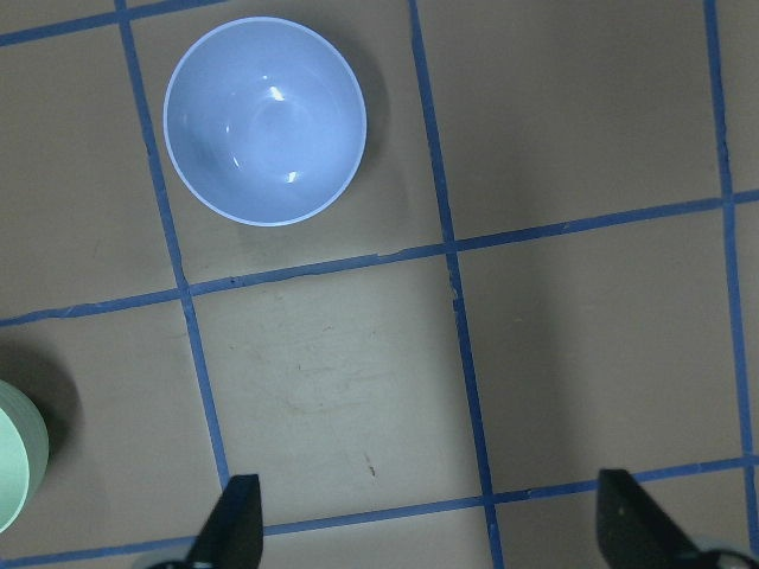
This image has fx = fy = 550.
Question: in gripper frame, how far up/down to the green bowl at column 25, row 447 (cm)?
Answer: Down 10.5 centimeters.

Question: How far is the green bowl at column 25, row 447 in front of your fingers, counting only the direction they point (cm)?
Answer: Around 27.3 centimeters.

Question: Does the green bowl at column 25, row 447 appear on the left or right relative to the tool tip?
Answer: Left.

